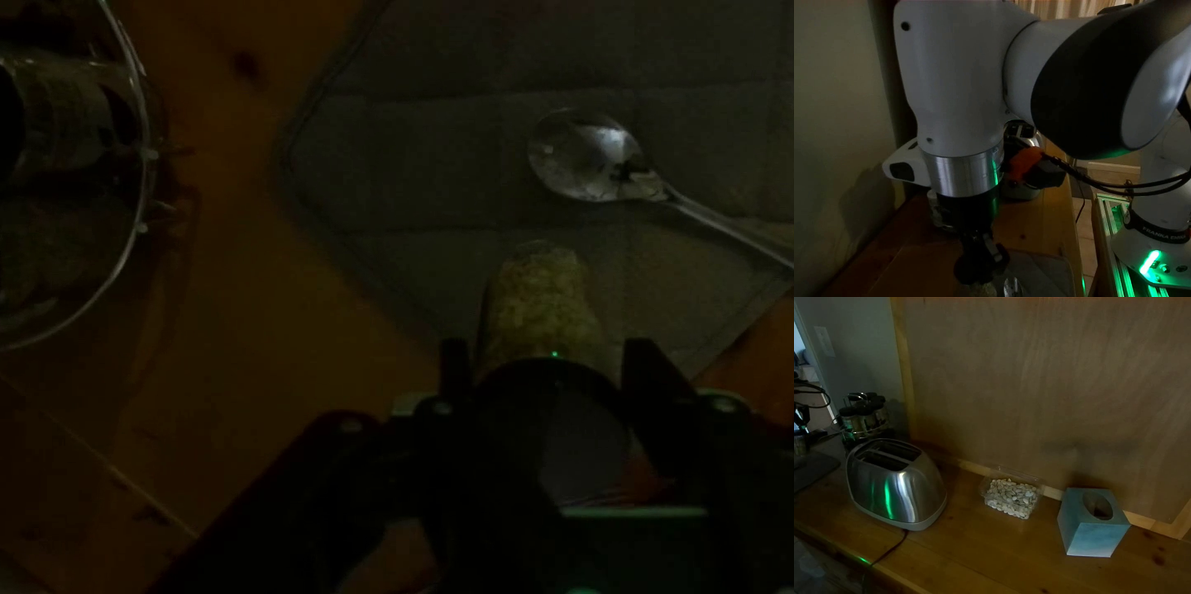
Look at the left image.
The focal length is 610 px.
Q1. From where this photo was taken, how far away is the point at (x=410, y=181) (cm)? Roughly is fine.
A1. 27 centimeters

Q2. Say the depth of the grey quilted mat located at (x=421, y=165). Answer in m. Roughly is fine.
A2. 0.26 meters

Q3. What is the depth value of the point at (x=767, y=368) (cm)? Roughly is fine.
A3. 27 centimeters

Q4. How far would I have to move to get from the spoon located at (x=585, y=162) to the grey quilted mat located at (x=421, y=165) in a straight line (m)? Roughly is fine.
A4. 0.07 meters

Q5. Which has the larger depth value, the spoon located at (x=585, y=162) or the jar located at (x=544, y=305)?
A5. the spoon

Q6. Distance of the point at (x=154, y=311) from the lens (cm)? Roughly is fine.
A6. 30 centimeters

